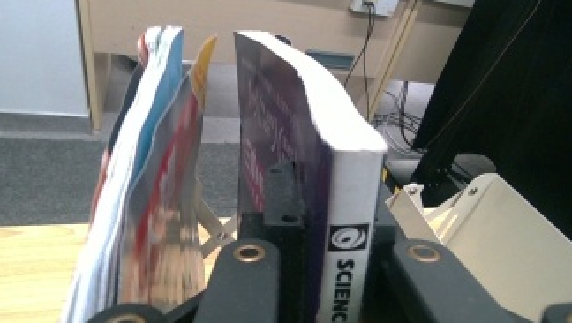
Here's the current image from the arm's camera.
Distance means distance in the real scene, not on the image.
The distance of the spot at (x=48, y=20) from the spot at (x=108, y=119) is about 0.48 m.
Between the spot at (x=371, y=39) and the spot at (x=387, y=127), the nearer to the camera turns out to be the spot at (x=371, y=39).
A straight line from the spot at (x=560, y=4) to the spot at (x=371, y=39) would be 0.62 m long.
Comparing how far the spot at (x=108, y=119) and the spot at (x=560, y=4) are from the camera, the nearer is the spot at (x=560, y=4).
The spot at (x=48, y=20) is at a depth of 1.21 m.
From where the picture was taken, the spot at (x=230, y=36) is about 1.42 m away.
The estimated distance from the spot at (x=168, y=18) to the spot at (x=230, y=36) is 0.23 m.
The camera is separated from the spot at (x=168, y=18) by 1.32 m.
